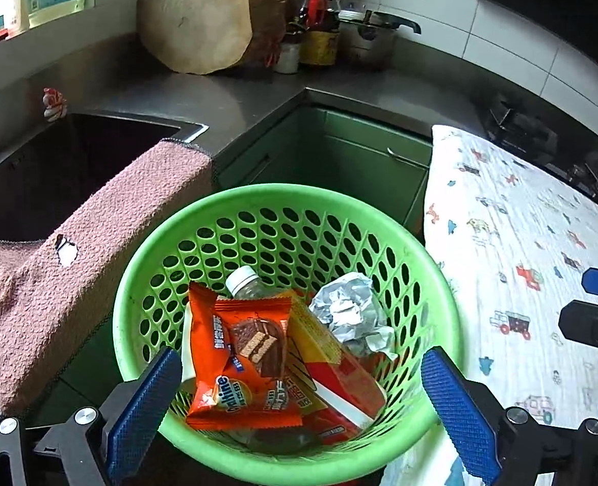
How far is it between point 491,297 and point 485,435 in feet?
0.806

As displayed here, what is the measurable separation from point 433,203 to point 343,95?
0.346 meters

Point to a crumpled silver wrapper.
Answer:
(351, 311)

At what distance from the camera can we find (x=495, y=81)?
2.775 ft

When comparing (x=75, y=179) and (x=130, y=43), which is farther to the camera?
(x=130, y=43)

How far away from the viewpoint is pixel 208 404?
0.185 m

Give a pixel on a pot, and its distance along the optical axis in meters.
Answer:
[370,41], 0.774 meters

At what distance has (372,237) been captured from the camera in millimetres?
313

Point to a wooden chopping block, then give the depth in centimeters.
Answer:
(197, 20), 55.3 centimeters

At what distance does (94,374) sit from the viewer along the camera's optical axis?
26.0cm

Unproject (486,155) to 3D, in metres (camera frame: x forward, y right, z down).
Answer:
(0.501, 0.350, -0.171)

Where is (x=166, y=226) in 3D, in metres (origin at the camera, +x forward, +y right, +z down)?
(0.259, -0.115, -0.015)

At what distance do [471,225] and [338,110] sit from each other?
0.443 metres

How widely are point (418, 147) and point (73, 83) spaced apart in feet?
2.692

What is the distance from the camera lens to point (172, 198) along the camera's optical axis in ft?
1.095

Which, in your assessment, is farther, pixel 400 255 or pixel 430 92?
pixel 430 92

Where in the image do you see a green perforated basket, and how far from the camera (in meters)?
(288, 190), 0.314 meters

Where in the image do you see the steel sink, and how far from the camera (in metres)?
(59, 163), 0.508 metres

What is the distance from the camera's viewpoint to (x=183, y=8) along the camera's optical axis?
0.541 metres

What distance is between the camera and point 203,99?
1.787ft

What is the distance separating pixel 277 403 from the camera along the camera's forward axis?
203mm

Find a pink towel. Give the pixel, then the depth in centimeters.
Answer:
(84, 259), 25.5 centimeters

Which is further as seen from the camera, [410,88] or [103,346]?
[410,88]
